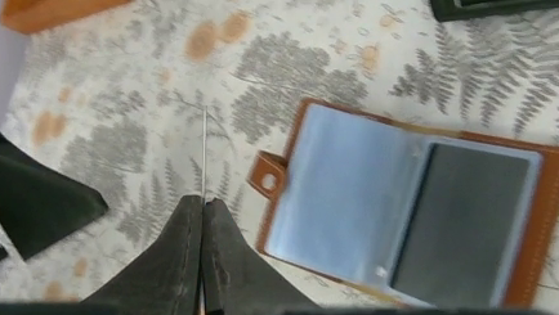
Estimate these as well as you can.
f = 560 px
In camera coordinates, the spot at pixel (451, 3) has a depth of 31.3 cm.
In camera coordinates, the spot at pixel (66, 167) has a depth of 59.4 cm.
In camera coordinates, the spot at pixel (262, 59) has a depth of 44.4 cm.
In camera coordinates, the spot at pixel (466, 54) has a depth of 33.9 cm.
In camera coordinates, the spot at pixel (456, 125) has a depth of 33.3 cm.
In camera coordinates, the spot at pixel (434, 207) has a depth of 31.8 cm.
